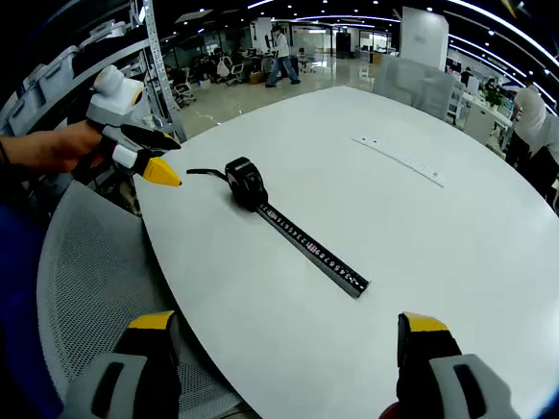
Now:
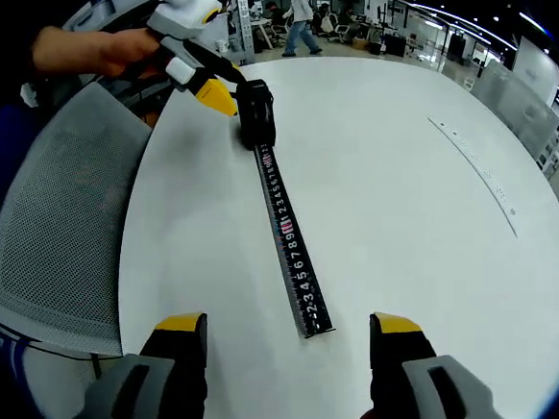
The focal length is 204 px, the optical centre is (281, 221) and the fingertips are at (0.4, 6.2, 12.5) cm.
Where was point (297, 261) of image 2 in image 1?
[330, 262]
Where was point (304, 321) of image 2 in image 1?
[353, 287]
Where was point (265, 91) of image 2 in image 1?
[252, 168]
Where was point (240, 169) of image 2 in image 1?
[257, 229]
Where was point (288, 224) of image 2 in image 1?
[312, 246]
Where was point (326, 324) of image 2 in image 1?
[365, 283]
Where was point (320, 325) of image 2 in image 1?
[362, 286]
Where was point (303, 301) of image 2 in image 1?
[346, 279]
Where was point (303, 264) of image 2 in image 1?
[334, 262]
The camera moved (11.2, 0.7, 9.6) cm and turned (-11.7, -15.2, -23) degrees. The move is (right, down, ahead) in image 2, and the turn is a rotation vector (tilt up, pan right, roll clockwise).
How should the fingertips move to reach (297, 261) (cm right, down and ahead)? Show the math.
Match in image 1: (330, 262)
Lens distortion: small
Without the rotation = (330, 262) rotated by (11.7, 15.2, 23) degrees = (375, 251)
Shift in x = 375 - 297 = 78 px
Pixels from centre = 375 - 281 = 94 px
Depth = (focal length × move right - pixels from centre × move ahead) / shift = (204 × 11.2 - 94 × 9.6) / 78 = (2284.8 - 902.4) / 78 = 1382.4 / 78 = 17.7 cm
Right of the camera = (x - centre x) × depth / focal length = (297 - 281) × 17.7 / 204 = 1.4 cm
Down from the camera = (y - centre y) × depth / focal length = (261 - 221) × 17.7 / 204 = 3.5 cm
Offset = (right, down, depth) - fingertips = (1.4, 3.5, 17.7) - (0.4, 6.2, 12.5) = (1.0, -2.7, 5.2) cm
Between the fingers? no
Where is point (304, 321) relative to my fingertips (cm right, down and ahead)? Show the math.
Match in image 1: (353, 287)
Lens distortion: small
Without the rotation = (353, 287) rotated by (11.7, 15.2, 23) degrees = (386, 284)
Shift in x = 386 - 304 = 82 px
Pixels from centre = 386 - 281 = 105 px
Depth = (focal length × move right - pixels from centre × move ahead) / shift = (204 × 11.2 - 105 × 9.6) / 82 = (2284.8 - 1008) / 82 = 1276.8 / 82 = 15.6 cm
Right of the camera ≈ 1.9 cm
Down from the camera ≈ 8.4 cm
Offset = (right, down, depth) - fingertips = (1.9, 8.4, 15.6) - (0.4, 6.2, 12.5) = (1.5, 2.2, 3.1) cm
Between the fingers? no
